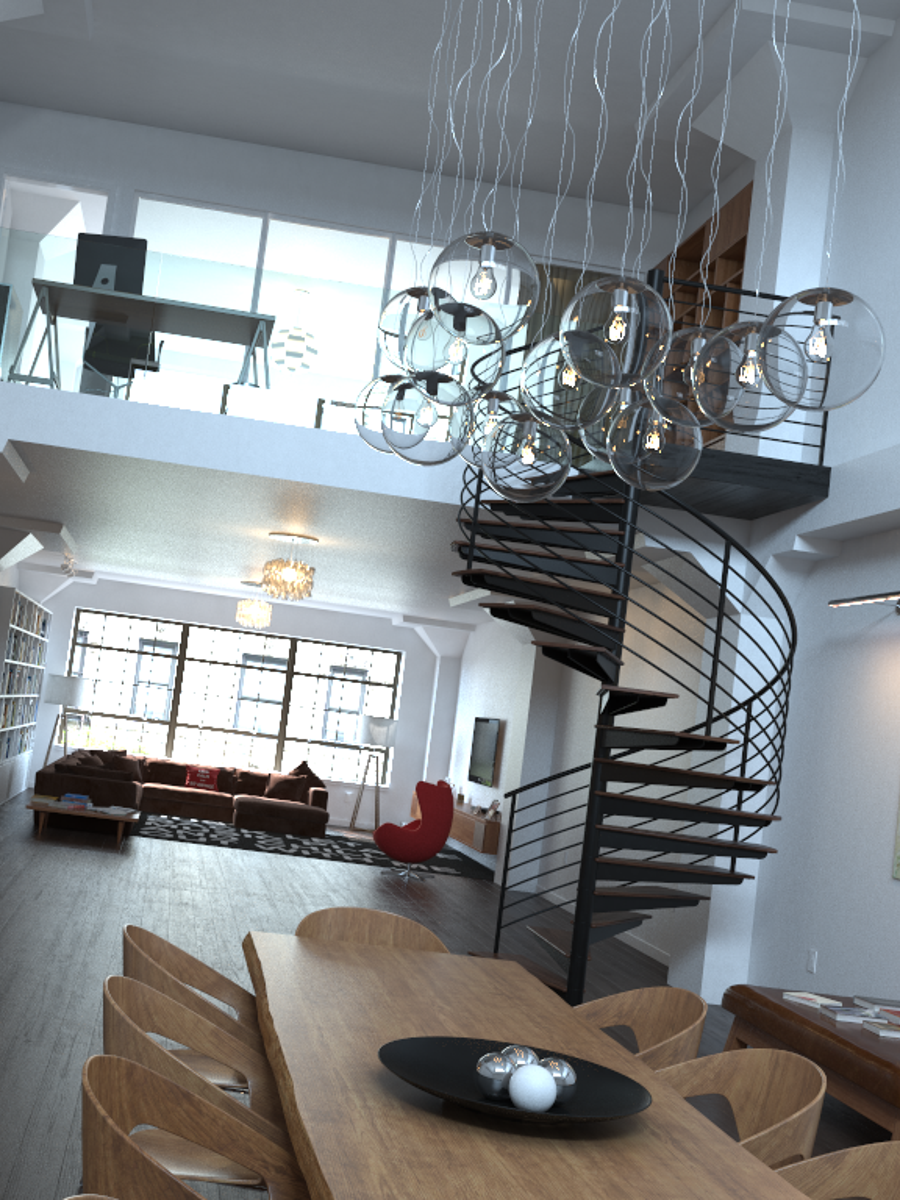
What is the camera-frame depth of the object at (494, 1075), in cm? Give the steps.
Edge pixels: (495, 1051), (495, 1099)
Actual span parallel to the image plane ≈ 10.4 cm
Span in the image = 1099 − 1051 = 48 px
Focal length ≈ 1390 px
Depth = focal length × actual span ÷ span in the image = 1390 × 10.4 ÷ 48 = 301.2 cm
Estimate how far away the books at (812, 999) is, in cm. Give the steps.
Edge pixels: (783, 992), (842, 1005)
Actual span parallel to the image plane ≈ 29.5 cm
Span in the image = √((842 − 783)² + (1005 − 992)²) = 60 px
Depth = focal length × actual span ÷ span in the image = 1390 × 29.5 ÷ 60 = 683.4 cm
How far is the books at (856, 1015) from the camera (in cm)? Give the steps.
Edge pixels: (820, 1011), (884, 1019)
Actual span parallel to the image plane ≈ 30.2 cm
Span in the image = √((884 − 820)² + (1019 − 1011)²) = 64 px
Depth = focal length × actual span ÷ span in the image = 1390 × 30.2 ÷ 64 = 655.9 cm
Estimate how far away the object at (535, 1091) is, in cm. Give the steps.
Edge pixels: (533, 1063), (533, 1112)
Actual span parallel to the image plane ≈ 10.3 cm
Span in the image = 1112 − 1063 = 49 px
Depth = focal length × actual span ÷ span in the image = 1390 × 10.3 ÷ 49 = 292.2 cm
